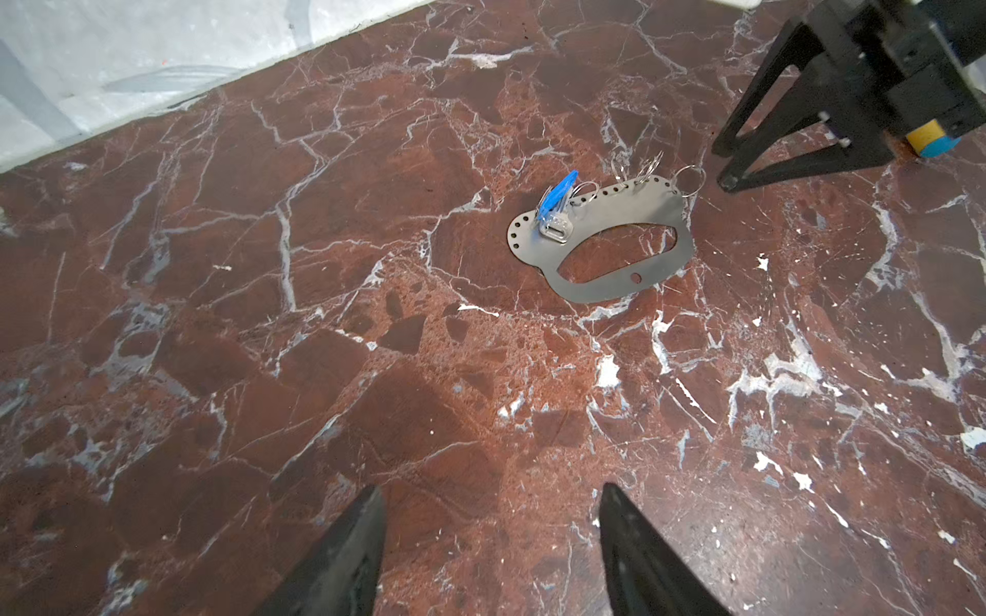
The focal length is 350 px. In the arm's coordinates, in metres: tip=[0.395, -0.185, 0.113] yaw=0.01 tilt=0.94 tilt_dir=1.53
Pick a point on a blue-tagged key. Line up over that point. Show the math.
Blue-tagged key: at (560, 191)
Where the gripper would land: (476, 502)
Gap right in the picture ≈ 0.060 m
Gap up in the picture ≈ 0.192 m
Picture right, in the arm's axes = (cos(yaw), sin(yaw)) = (cos(0.01), sin(0.01)) = (1.000, 0.010)
Picture up, in the arm's axes = (-sin(yaw), cos(yaw)) = (-0.010, 1.000)
Move = gap right × picture right + gap up × picture up = 0.060 × (1.000, 0.010) + 0.192 × (-0.010, 1.000) = (0.058, 0.193) m
Goal = tip + move = (0.395, -0.185) + (0.058, 0.193) = (0.453, 0.008) m
Length of the move = √(0.058² + 0.193²) = 0.202 m
Already lined up (within 0.02 m)? 0.202 ≥ 0.02, so no
